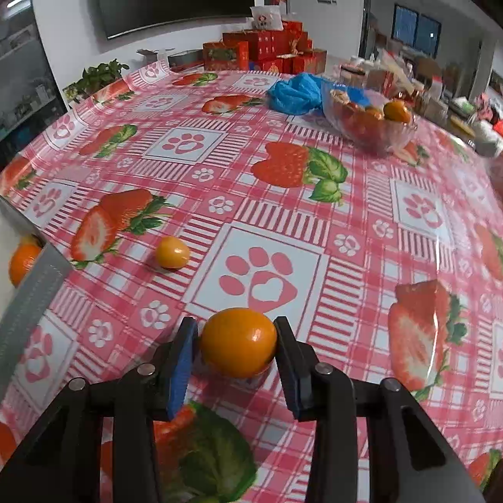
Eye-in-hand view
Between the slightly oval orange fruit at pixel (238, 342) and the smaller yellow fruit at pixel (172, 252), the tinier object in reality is the smaller yellow fruit.
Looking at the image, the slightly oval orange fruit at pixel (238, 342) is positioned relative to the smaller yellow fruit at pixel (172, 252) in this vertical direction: down.
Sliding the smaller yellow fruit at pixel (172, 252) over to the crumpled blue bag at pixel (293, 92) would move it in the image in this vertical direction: up.
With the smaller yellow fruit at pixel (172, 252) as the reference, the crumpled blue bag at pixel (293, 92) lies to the right in the picture.
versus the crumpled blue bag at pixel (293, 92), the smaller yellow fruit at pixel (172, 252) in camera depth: closer
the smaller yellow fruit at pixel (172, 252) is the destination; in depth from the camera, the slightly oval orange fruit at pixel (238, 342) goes farther
